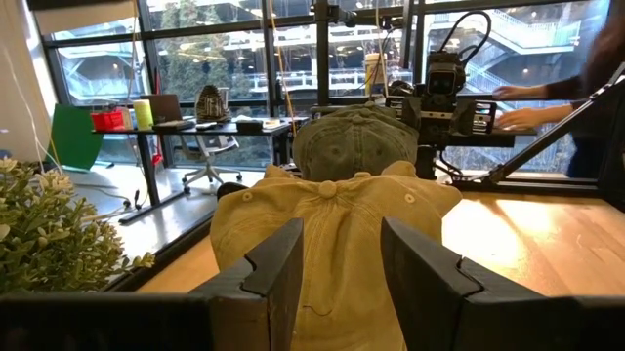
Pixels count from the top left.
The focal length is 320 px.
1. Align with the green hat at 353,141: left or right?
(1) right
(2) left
1
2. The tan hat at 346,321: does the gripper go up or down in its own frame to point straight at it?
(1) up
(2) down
2
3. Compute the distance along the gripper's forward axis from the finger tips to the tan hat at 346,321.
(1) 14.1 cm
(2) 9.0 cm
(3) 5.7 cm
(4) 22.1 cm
2
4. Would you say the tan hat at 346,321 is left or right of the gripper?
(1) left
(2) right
2
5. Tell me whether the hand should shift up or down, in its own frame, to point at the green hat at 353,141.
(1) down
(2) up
1
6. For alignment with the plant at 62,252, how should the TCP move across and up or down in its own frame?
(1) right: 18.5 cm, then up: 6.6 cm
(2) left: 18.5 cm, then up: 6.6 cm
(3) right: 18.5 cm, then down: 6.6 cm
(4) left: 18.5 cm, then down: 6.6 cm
4
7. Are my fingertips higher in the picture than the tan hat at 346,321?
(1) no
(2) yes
2
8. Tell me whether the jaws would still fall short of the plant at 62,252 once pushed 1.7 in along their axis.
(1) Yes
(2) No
1
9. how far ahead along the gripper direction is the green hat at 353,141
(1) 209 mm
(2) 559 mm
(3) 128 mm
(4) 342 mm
4
